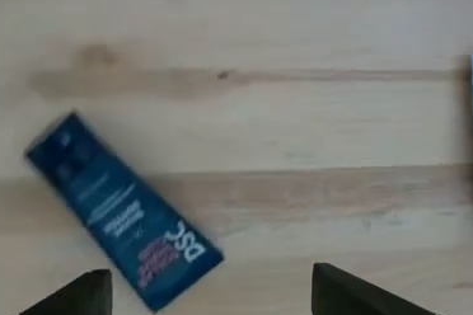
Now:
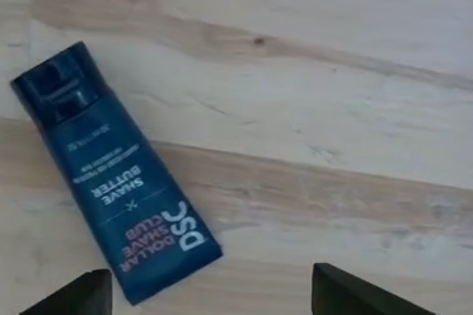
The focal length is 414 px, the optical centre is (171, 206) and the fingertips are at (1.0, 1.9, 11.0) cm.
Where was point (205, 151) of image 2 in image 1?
[193, 175]
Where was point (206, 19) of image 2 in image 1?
[176, 66]
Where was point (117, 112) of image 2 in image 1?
[113, 159]
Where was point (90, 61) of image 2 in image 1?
[85, 123]
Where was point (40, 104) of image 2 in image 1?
[49, 167]
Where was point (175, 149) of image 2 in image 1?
[167, 178]
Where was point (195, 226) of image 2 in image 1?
[194, 239]
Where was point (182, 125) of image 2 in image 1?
[169, 157]
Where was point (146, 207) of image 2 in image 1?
[151, 232]
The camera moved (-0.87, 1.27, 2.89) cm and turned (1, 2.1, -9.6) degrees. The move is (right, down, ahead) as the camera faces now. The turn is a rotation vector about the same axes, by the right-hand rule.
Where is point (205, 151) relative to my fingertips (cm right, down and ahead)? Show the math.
Match in image 1: (193, 175)
Lens distortion: small
With the camera's turn undone = (193, 175) rotated by (-1, -2.1, 9.6) degrees = (182, 185)
Shift in y = 185 − 151 = 34 px
Pixels from centre = 185 − 206 = -21 px
Depth = (focal length × move down − pixels from centre × move ahead) ÷ shift = (414 × 1.27 − (-21) × 2.89) ÷ 34 = (525.78 − (-60.69)) ÷ 34 = 586.47 ÷ 34 = 17.2 cm
Right of the camera = (x − centre x) × depth ÷ focal length = (205 − 171) × 17.2 ÷ 414 = 1.4 cm
Down from the camera = (y − centre y) × depth ÷ focal length = (151 − 206) × 17.2 ÷ 414 = -2.3 cm
Offset = (right, down, depth) − fingertips = (1.4, -2.3, 17.2) − (1.0, 1.9, 11.0) = (0.4, -4.2, 6.2) cm
Between the fingers? no
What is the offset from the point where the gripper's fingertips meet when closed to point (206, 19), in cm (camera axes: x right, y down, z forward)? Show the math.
Match in image 1: (176, 66)
Lens distortion: small
With the camera's turn undone = (176, 66) rotated by (-1, -2.1, 9.6) degrees = (183, 76)
Shift in y = 76 − 19 = 57 px
Pixels from centre = 76 − 206 = -130 px
Depth = (focal length × move down − pixels from centre × move ahead) ÷ shift = (414 × 1.27 − (-130) × 2.89) ÷ 57 = (525.78 − (-375.7)) ÷ 57 = 901.48 ÷ 57 = 15.8 cm
Right of the camera = (x − centre x) × depth ÷ focal length = (206 − 171) × 15.8 ÷ 414 = 1.3 cm
Down from the camera = (y − centre y) × depth ÷ focal length = (19 − 206) × 15.8 ÷ 414 = -7.1 cm
Offset = (right, down, depth) − fingertips = (1.3, -7.1, 15.8) − (1.0, 1.9, 11.0) = (0.3, -9.0, 4.8) cm
Between the fingers? no
